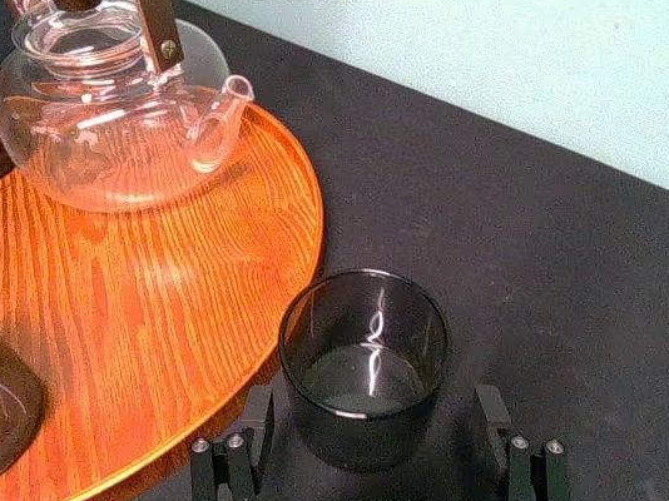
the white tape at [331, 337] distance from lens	not visible
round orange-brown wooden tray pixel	[179, 297]
